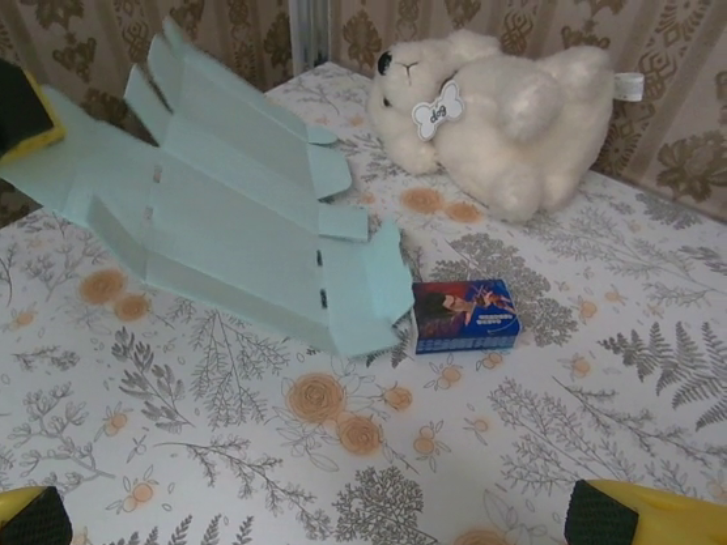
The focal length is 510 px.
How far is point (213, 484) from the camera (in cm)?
32.5
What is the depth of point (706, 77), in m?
0.436
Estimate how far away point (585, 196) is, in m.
0.490
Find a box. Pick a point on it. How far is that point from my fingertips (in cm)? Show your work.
Where the fingertips would meet: pixel (318, 507), depth ≈ 9.3 cm
Box: pixel (458, 314), depth ≈ 36.7 cm
Forward = object depth − fingertip depth = 36.7 − 9.3 = 27.4 cm
Right of the fingertips ≈ 10.4 cm
Down from the fingertips ≈ -3.5 cm
Total distance = √(forward² + right² + down²) = √(27.4² + 10.4² + (-3.5)²) = 29.5 cm
